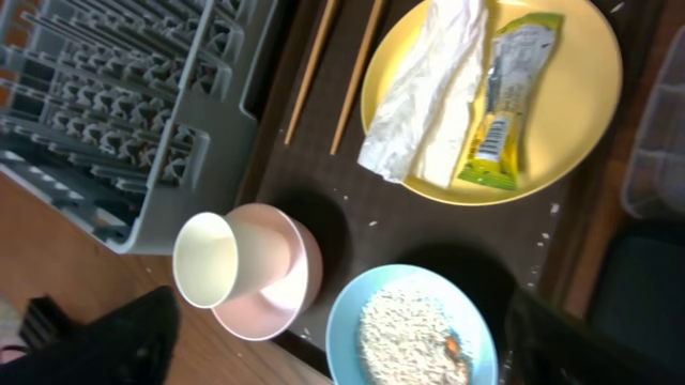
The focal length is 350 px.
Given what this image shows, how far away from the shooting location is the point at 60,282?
1.765 ft

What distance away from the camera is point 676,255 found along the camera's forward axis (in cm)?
21.6

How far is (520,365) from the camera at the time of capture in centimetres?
8.8

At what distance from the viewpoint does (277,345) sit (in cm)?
34.0

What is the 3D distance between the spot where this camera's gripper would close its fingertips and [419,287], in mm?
202

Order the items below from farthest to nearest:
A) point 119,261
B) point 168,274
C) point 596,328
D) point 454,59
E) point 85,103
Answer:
point 85,103, point 119,261, point 168,274, point 454,59, point 596,328

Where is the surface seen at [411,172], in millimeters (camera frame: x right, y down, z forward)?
(60, -15, 291)

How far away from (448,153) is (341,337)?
17.1 centimetres

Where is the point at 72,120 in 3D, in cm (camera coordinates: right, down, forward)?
(-42.4, -11.2, 54.6)

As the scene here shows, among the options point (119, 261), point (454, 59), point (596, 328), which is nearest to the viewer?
point (596, 328)

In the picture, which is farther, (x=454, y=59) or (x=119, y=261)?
(x=119, y=261)

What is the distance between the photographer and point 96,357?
0.208 ft

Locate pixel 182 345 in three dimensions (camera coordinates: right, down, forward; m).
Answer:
(-0.183, 0.181, 0.401)

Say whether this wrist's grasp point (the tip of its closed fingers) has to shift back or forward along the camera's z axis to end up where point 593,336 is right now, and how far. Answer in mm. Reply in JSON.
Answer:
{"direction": "back", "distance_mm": 28}

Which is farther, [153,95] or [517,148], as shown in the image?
[153,95]

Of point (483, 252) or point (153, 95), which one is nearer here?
point (483, 252)

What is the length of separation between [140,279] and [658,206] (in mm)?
529

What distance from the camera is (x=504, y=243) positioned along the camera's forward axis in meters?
0.261

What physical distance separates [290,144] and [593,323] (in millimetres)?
293

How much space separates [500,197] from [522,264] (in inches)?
2.05

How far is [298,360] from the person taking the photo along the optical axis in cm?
32.6

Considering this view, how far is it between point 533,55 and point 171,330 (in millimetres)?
278

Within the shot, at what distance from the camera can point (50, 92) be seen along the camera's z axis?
59.6 cm

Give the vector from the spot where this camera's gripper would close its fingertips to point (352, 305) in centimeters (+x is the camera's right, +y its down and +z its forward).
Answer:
(1.1, 5.7, 18.5)

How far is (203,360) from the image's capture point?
38.3 centimetres

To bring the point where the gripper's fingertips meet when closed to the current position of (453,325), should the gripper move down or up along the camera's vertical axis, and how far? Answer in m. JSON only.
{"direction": "down", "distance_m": 0.068}

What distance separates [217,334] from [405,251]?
232 millimetres
